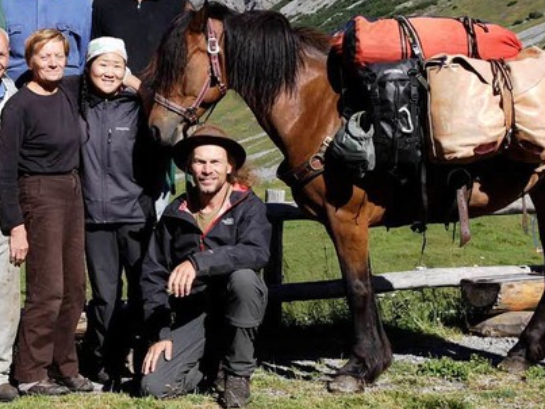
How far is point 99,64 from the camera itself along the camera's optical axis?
5.76 meters

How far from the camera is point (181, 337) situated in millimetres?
5912

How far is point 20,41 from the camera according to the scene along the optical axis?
6297 mm

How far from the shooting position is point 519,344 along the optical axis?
699cm

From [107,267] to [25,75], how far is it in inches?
57.9

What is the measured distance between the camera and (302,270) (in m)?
16.2

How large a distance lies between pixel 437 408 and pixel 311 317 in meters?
3.11

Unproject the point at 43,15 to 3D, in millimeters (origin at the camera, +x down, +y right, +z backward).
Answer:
(-1359, -1646, -6257)

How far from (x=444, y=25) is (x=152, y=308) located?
2.86m

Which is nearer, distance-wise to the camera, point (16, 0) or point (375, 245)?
point (16, 0)

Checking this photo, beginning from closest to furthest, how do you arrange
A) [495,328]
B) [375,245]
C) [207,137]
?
[207,137], [495,328], [375,245]

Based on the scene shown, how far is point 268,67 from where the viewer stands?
5.90m

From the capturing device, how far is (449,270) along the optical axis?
8629 mm

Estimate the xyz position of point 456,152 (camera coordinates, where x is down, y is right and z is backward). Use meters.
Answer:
(-0.35, 1.23, -5.83)

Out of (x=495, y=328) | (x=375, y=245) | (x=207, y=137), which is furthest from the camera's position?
(x=375, y=245)

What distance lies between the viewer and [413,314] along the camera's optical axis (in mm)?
8540

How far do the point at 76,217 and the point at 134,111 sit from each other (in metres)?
0.83

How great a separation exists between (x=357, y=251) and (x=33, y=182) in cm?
223

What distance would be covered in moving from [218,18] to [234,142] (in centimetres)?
88

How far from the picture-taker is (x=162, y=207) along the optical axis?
650 centimetres

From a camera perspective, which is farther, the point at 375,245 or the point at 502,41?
the point at 375,245

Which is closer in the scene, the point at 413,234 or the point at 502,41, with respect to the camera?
the point at 502,41

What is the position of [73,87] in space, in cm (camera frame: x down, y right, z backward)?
(-80, -136, -595)
